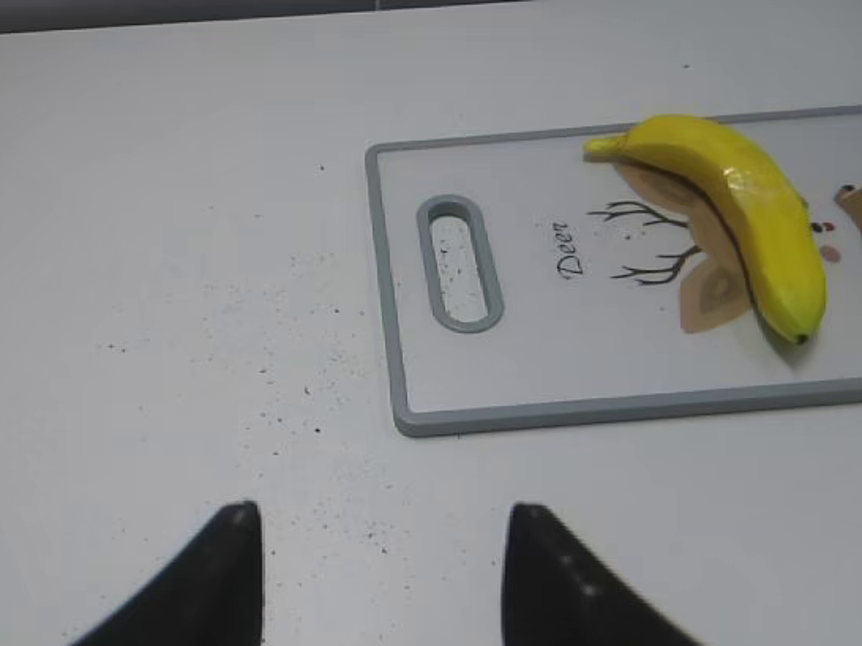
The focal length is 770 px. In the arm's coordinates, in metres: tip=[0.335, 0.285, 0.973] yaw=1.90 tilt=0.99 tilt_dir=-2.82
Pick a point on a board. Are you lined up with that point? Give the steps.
Board: pixel (403, 371)
Spot straight below the gripper: below the picture
Error right in the picture: about 0.018 m
Error up in the picture: about 0.188 m
Picture right, in the arm's axes = (cos(yaw), sin(yaw)) = (cos(1.90), sin(1.90)) = (-0.323, 0.946)
Picture up, in the arm's axes = (-sin(yaw), cos(yaw)) = (-0.946, -0.323)
Move = error right * picture right + error up * picture up = 0.018 * (-0.323, 0.946) + 0.188 * (-0.946, -0.323) = (-0.184, -0.044) m
Goal = tip + move = (0.335, 0.285) + (-0.184, -0.044) = (0.151, 0.241) m
Length of the move = sqrt((-0.184)^2 + (-0.044)^2) = 0.189 m
Lined up (within 0.02 m)? 0.189 >= 0.02, so no
